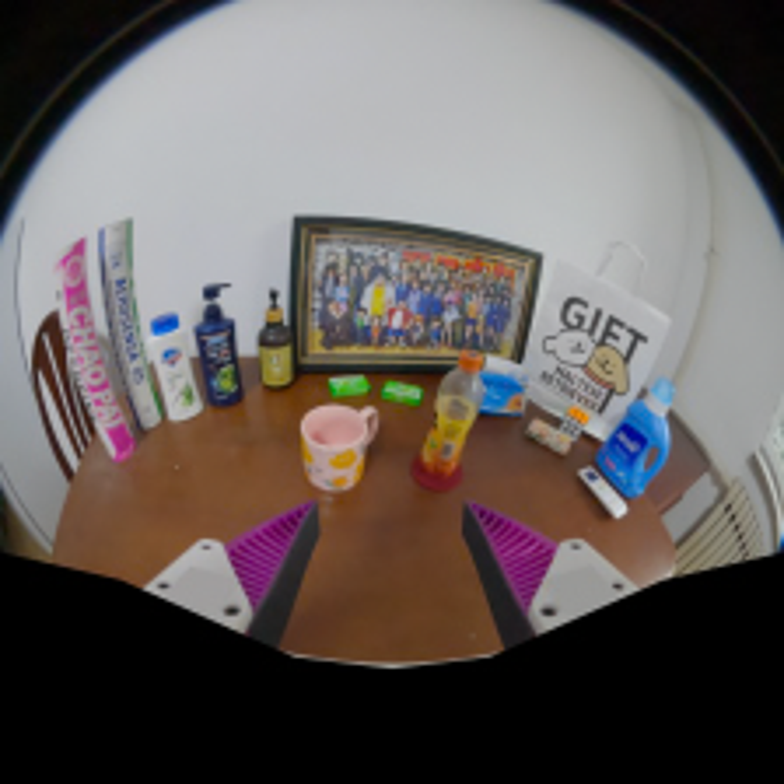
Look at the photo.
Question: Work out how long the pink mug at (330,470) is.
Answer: Roughly 0.122m.

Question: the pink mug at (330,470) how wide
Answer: I'd say 0.085m.

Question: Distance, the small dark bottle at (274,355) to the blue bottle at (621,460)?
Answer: Around 0.738m.

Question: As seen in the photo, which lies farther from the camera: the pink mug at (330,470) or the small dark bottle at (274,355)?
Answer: Farther: the small dark bottle

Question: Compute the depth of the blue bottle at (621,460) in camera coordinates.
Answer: The camera is 0.485m from the blue bottle at (621,460).

